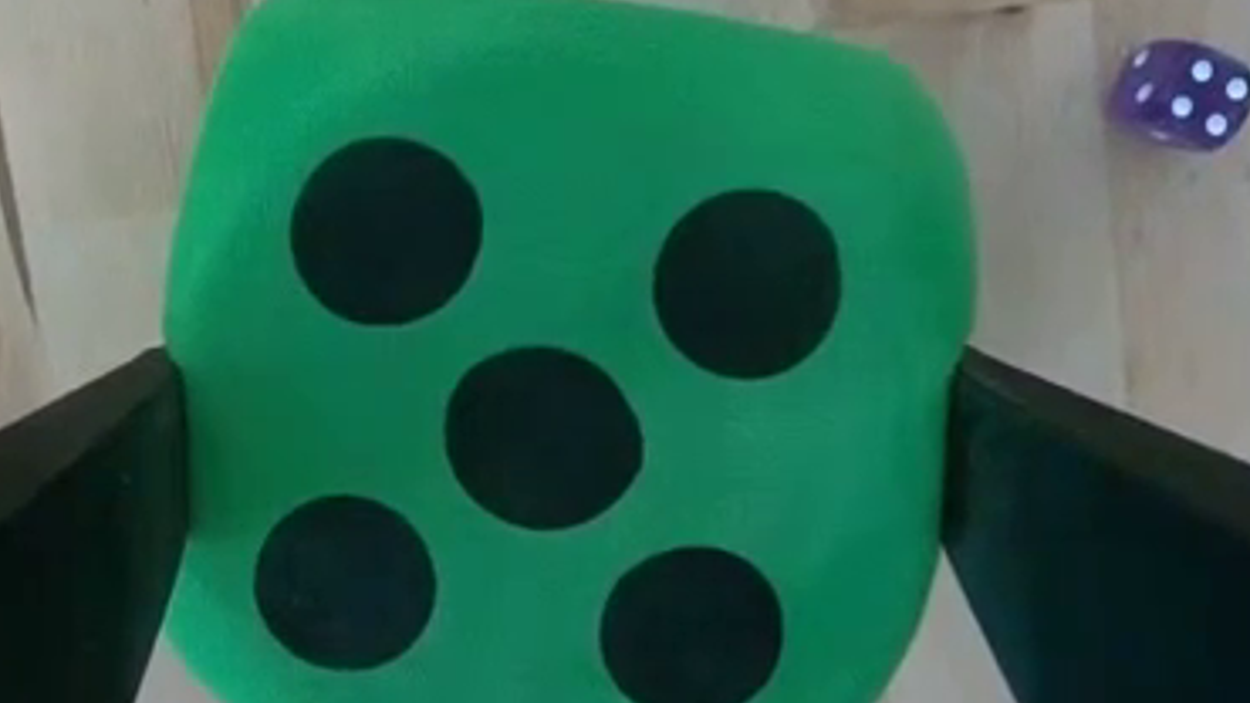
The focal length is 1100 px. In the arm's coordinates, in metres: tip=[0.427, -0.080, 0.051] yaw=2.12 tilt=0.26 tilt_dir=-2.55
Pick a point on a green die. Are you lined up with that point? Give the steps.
Green die: pixel (565, 373)
Going straight down, the gripper lands at: (566, 386)
Offset right in the picture ≈ -0.002 m
Offset up in the picture ≈ 0.005 m
Picture right, in the arm's axes = (cos(yaw), sin(yaw)) = (cos(2.12), sin(2.12)) = (-0.522, 0.853)
Picture up, in the arm's axes = (-sin(yaw), cos(yaw)) = (-0.853, -0.522)
Move = offset right × picture right + offset up × picture up = -0.002 × (-0.522, 0.853) + 0.005 × (-0.853, -0.522) = (-0.003, -0.004) m
Target = tip + move = (0.427, -0.080) + (-0.003, -0.004) = (0.424, -0.084) m
Length of the move = √((-0.003)² + (-0.004)²) = 0.005 m
Lined up (within 0.02 m)? 0.005 < 0.02, so yes
